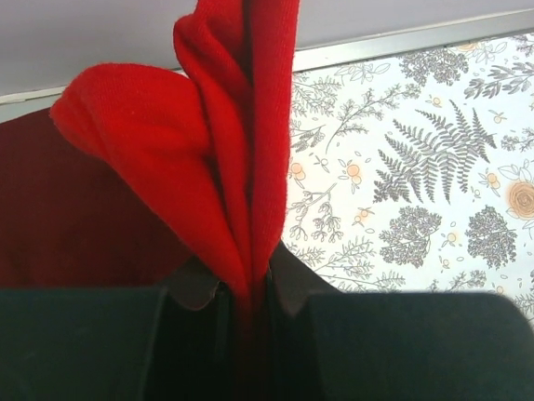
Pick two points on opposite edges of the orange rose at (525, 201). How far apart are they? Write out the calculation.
Physical span ≈ 3.8 cm
Opposite edges: (525, 182), (525, 218)
Span in the image = 218 - 182 = 36 px
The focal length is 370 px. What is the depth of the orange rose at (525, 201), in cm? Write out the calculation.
Distance = focal length * physical span / span in the image = 370 * 3.8 / 36 = 39.1 cm
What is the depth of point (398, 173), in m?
0.366
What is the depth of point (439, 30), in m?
0.396
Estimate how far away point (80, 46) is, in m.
0.280
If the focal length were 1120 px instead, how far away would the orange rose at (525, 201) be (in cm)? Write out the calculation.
Distance = focal length * physical span / span in the image = 1120 * 3.8 / 36 = 118.2 cm
